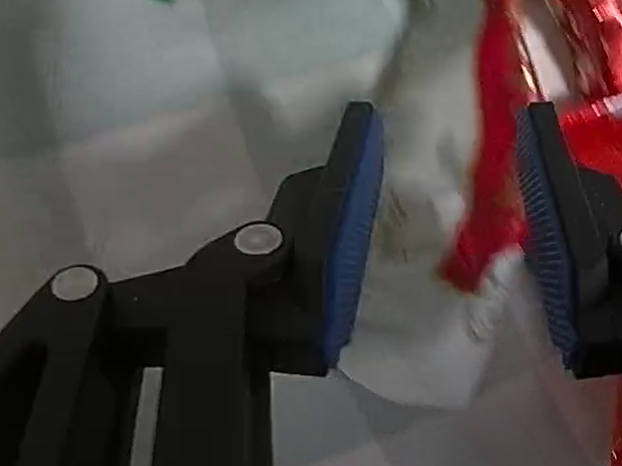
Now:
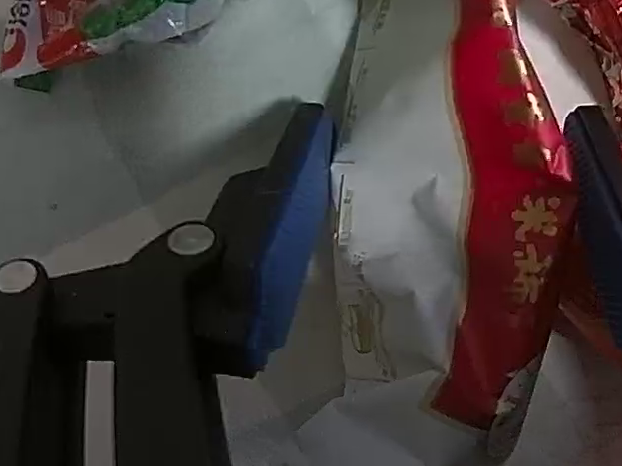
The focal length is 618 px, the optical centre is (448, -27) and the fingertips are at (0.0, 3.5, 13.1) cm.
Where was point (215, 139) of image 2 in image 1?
[299, 60]
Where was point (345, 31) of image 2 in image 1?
[401, 22]
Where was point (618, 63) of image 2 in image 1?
[588, 55]
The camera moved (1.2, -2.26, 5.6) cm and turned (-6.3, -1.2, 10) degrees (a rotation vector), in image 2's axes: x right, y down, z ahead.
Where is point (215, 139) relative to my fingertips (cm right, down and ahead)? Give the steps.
Same point in image 1: (299, 60)
Lens distortion: too large to triangulate
Depth ≈ 12.2 cm
Right of the camera ≈ -5.0 cm
Down from the camera ≈ 3.6 cm
From the fingertips = (right, down, depth) - fingertips = (-5.0, 3.6, 12.2) - (0.0, 3.5, 13.1) = (-5.0, 0.1, -0.9) cm
Is that point where the fingertips would close? maybe
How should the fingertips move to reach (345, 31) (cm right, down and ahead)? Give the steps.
Same point in image 1: (401, 22)
Lens distortion: small
Without the rotation = (401, 22) rotated by (6.3, 1.2, -10) degrees = (417, -39)
Shift in x = 417 - 345 = 72 px
Pixels from centre = 417 - 448 = -31 px
Depth = (focal length · move right - pixels from centre · move ahead) / shift = (618 · 1.2 - (-31) · 5.6) / 72 = (741.6 - (-173.6)) / 72 = 915.2 / 72 = 12.7 cm
Right of the camera = (x - centre x) · depth / focal length = (345 - 448) · 12.7 / 618 = -2.1 cm
Down from the camera = (y - centre y) · depth / focal length = (31 - (-27)) · 12.7 / 618 = 1.2 cm
From the fingertips = (right, down, depth) - fingertips = (-2.1, 1.2, 12.7) - (0.0, 3.5, 13.1) = (-2.1, -2.3, -0.4) cm
Is that point where the fingertips would close? no
